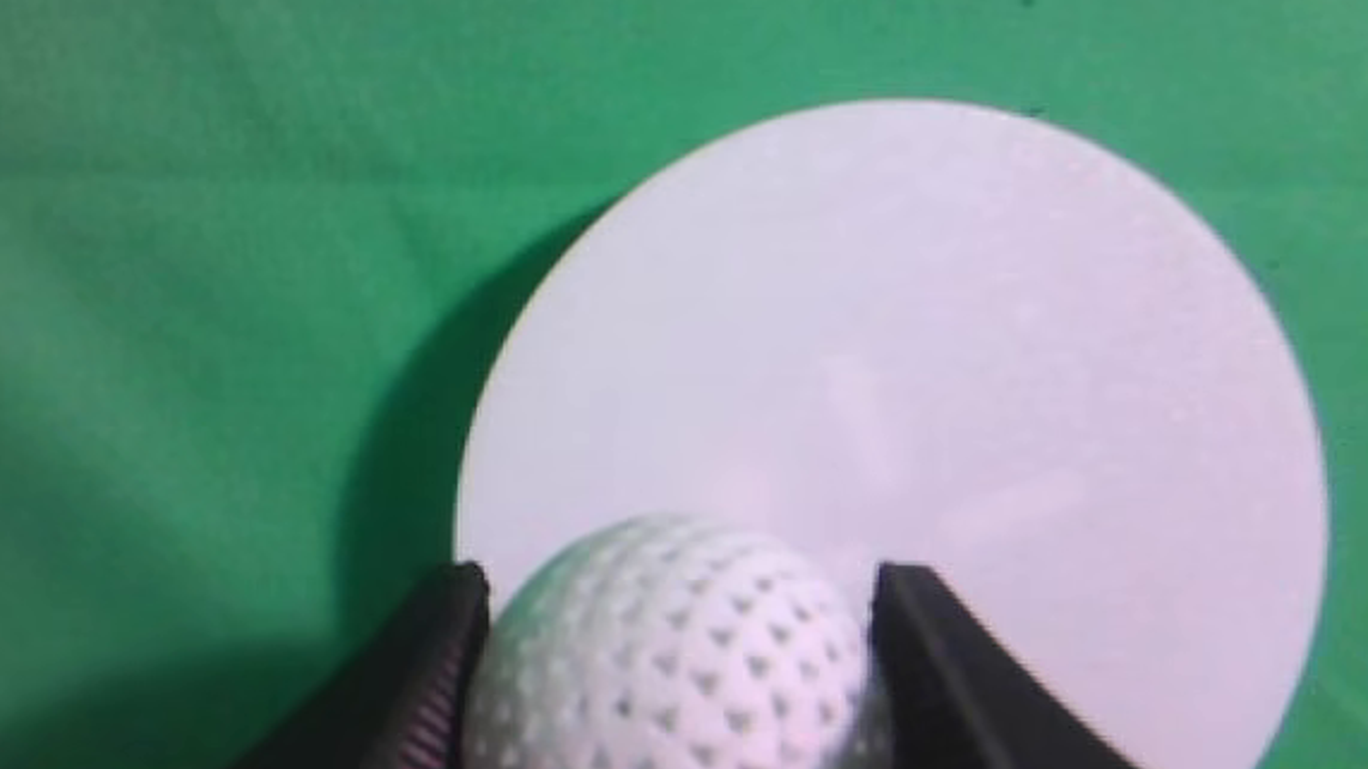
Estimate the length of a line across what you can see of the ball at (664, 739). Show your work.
True span ≈ 3.5 cm
Endpoints: (465, 739), (887, 739)
Span in pixels = 887 - 465 = 422 px
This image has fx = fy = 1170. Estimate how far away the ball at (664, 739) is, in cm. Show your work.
Distance from the camera = focal length × true span / span in pixels = 1170 × 3.5 / 422 = 9.7 cm
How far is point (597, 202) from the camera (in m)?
0.175
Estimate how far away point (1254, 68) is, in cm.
16.7
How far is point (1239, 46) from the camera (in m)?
0.167
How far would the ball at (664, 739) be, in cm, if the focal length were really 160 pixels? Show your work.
Distance from the camera = focal length × true span / span in pixels = 160 × 3.5 / 422 = 1.3 cm
